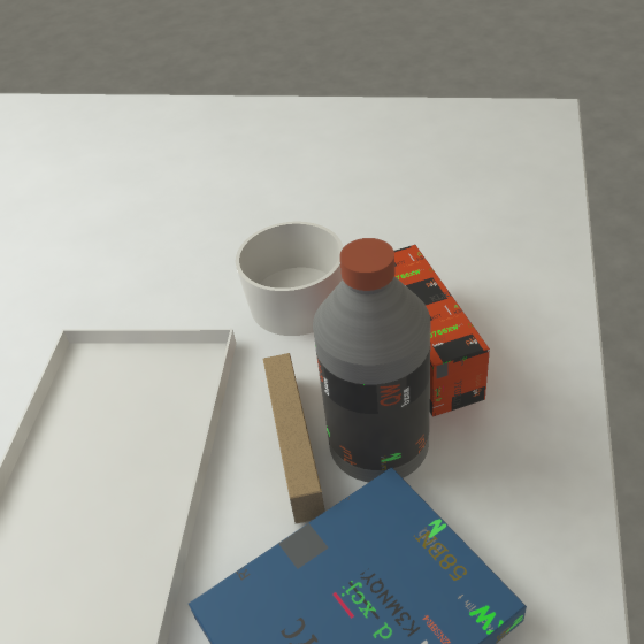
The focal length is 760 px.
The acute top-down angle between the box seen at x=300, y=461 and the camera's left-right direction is 79 degrees.
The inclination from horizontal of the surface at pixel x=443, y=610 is 0 degrees.
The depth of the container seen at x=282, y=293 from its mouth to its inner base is 1.8 inches.
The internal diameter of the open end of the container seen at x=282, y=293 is 3.2 inches.
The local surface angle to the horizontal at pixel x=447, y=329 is 0 degrees.
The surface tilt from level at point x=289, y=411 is 0 degrees.
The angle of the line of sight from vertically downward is 46 degrees.
